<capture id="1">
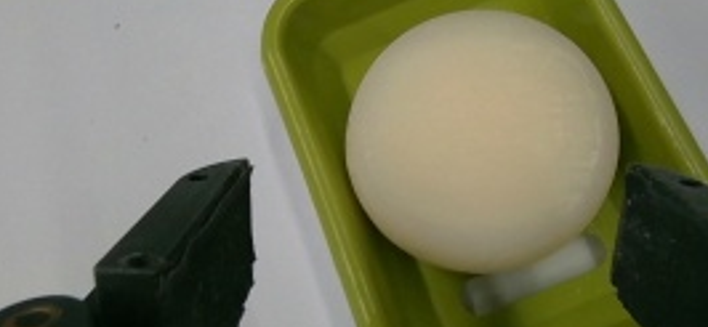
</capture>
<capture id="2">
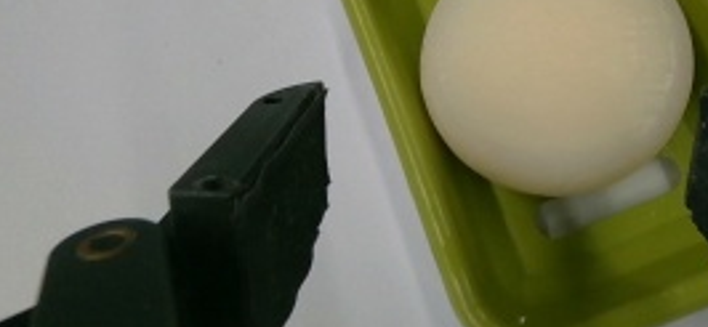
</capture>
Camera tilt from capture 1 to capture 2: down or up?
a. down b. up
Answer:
a.
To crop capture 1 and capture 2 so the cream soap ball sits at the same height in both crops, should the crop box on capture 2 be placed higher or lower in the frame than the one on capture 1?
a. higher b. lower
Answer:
a.
